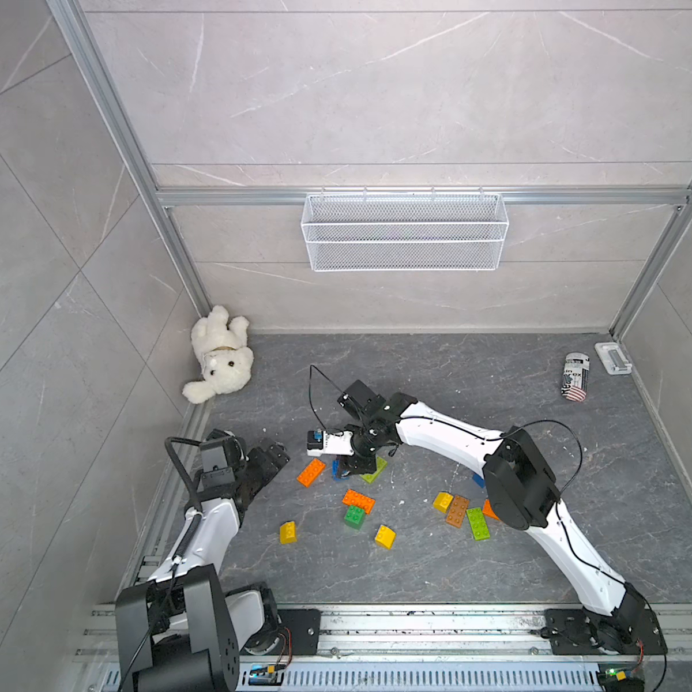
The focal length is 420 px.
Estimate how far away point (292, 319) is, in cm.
124.4
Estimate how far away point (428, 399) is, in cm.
108.1
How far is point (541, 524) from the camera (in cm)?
60.4
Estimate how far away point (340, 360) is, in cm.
117.1
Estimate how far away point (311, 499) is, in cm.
91.6
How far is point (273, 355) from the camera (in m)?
1.183
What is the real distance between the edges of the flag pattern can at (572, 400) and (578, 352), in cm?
14.7
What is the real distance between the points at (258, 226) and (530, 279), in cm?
71.8
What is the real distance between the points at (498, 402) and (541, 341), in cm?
26.7
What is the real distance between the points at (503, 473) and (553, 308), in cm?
77.2
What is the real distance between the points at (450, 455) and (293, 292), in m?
0.718
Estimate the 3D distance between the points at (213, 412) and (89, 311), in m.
0.387
